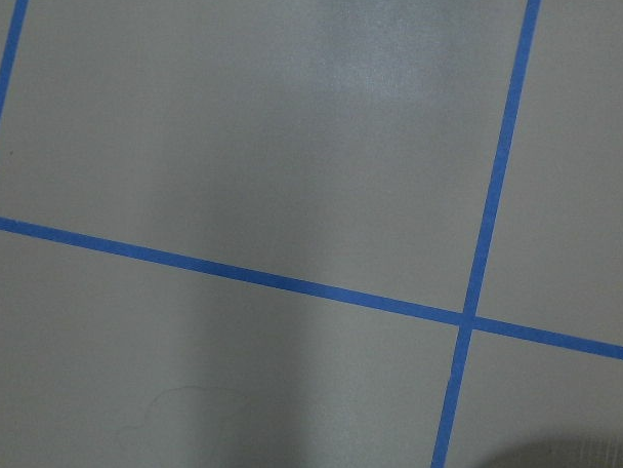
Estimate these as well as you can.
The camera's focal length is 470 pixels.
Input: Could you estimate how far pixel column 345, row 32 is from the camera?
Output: About 14.6in from the camera.
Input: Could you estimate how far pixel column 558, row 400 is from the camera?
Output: About 14.2in from the camera.
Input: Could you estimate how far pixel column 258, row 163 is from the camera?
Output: About 14.7in from the camera.
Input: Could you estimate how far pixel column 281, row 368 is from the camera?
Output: About 14.6in from the camera.
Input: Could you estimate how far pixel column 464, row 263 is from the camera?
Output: About 14.4in from the camera.
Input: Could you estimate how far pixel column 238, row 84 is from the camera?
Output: About 14.7in from the camera.
